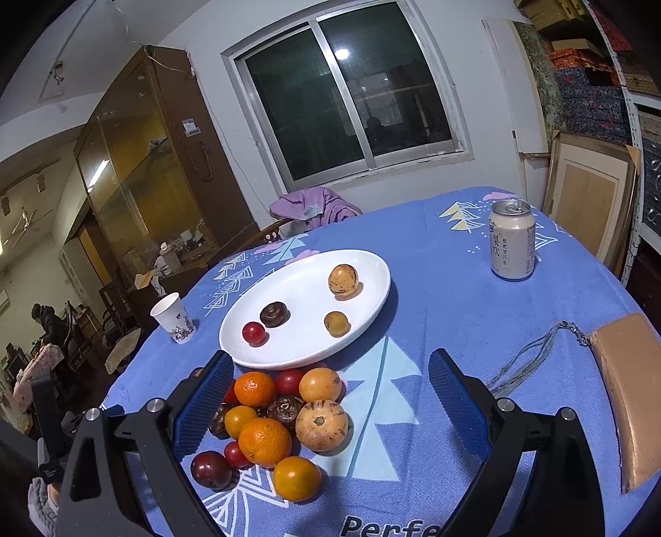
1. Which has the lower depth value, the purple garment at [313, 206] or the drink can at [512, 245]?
The drink can
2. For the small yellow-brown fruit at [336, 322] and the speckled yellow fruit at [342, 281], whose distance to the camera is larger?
The speckled yellow fruit
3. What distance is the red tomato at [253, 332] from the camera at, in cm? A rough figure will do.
32 centimeters
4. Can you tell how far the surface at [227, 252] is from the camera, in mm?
1289 millimeters
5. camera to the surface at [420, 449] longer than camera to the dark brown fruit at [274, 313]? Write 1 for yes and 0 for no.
0
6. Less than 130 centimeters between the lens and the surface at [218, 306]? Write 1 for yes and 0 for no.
1
